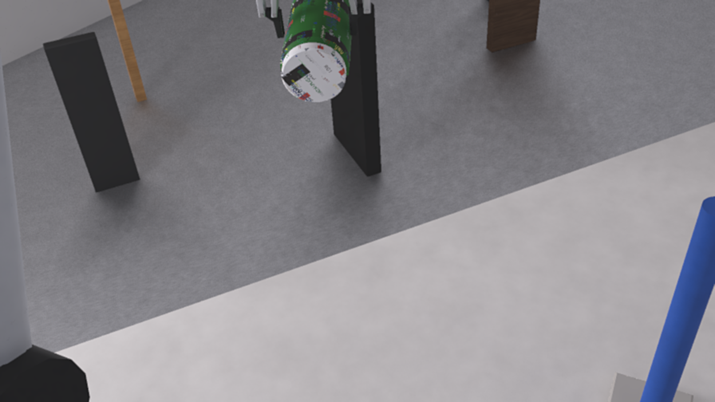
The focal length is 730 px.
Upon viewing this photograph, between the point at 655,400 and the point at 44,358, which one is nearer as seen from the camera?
the point at 44,358

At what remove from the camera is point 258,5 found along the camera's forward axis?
853 mm

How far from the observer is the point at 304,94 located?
0.85 metres

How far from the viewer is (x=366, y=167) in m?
2.45

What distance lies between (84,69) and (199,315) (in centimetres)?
166.8

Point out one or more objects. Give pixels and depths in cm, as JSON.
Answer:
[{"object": "jar", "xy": [316, 49], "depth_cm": 81.3}]

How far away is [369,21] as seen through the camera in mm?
2132

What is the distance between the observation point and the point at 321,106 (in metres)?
2.85

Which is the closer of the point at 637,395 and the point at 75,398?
the point at 75,398

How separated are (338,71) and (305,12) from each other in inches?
3.74

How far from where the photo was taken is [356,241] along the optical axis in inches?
87.97

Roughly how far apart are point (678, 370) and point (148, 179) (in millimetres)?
2209

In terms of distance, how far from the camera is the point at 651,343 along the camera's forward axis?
2.409 ft

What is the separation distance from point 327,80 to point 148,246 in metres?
1.58

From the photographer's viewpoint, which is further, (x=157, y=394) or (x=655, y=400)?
(x=157, y=394)

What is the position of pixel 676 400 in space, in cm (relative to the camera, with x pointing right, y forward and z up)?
(28.9, 66.5, -18.1)

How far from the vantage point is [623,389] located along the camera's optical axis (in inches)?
26.63

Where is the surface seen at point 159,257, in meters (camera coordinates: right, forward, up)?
(-0.601, 2.228, -0.171)
